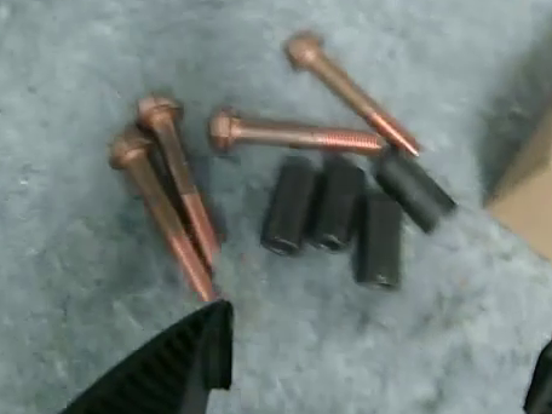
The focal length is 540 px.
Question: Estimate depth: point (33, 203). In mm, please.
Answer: 210

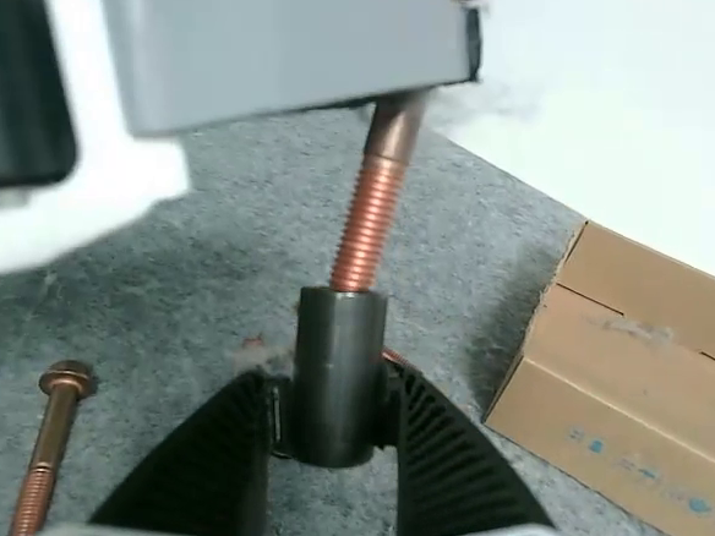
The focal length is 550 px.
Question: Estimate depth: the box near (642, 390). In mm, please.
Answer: 314

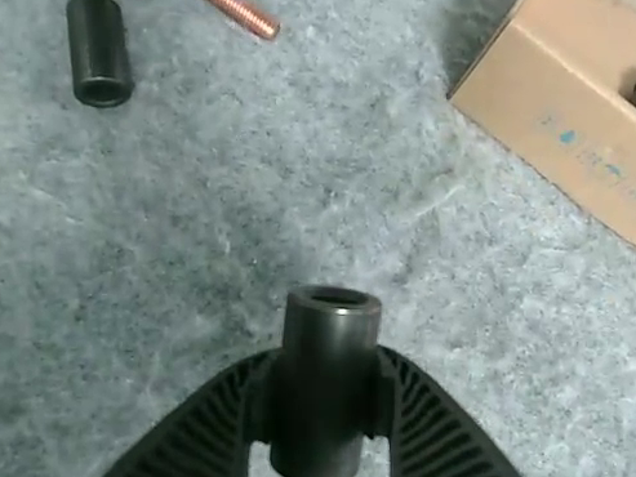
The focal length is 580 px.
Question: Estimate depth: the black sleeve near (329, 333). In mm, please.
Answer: 110

